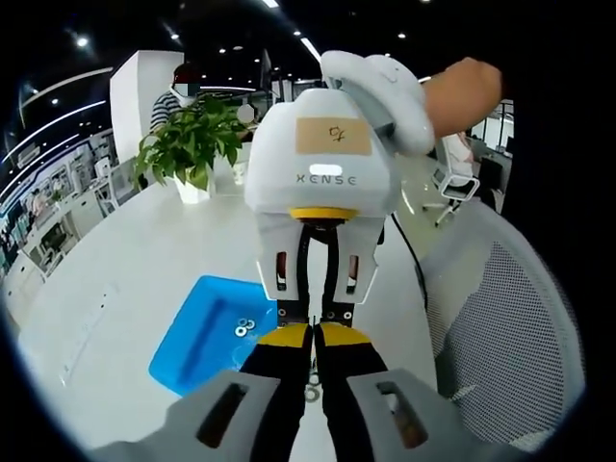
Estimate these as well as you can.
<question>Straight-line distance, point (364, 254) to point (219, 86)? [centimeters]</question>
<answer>About 530.7 cm</answer>
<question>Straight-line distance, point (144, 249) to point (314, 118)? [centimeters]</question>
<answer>About 54.5 cm</answer>
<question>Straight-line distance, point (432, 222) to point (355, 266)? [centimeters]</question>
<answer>About 213.0 cm</answer>
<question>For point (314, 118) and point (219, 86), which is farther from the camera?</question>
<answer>Point (219, 86)</answer>
